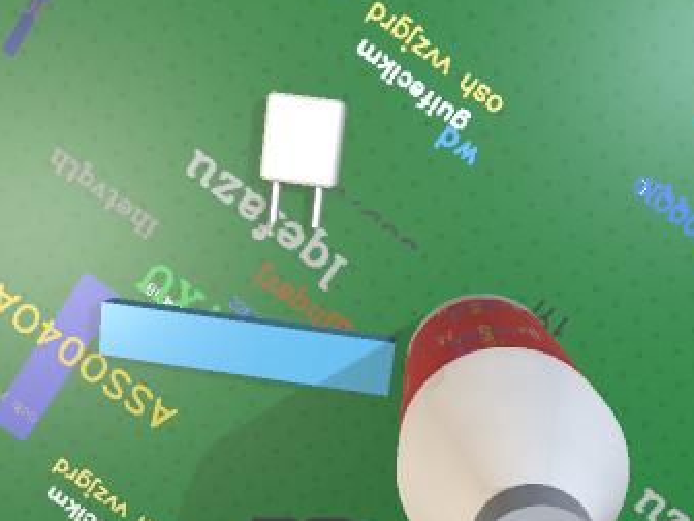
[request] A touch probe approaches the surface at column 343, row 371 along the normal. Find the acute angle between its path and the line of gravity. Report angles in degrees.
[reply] About 0 deg.
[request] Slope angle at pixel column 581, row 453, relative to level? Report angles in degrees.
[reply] About 61 deg.
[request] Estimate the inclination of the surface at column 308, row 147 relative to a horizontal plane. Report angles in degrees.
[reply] About 0 deg.
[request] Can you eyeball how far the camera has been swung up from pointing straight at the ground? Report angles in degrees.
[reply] About 8 deg.
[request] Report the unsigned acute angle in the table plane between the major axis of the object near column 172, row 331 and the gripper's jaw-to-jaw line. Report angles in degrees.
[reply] About 7 deg.
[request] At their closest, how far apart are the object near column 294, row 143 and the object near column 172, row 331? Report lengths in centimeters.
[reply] About 4.5 cm.
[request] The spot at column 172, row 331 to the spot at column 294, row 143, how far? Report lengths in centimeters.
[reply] About 10.0 cm.
